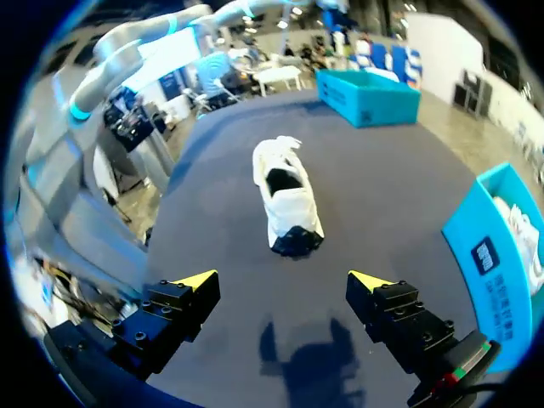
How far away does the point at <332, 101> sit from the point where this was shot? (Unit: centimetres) 59.8 cm.
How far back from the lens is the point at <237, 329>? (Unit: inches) 8.7 in.
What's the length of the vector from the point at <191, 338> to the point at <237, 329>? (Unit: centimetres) 19.5 cm.
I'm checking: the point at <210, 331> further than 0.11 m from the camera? Yes.
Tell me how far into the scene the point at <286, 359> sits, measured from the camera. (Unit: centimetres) 18.5 cm.
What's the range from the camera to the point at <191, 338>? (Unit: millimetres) 65 mm.
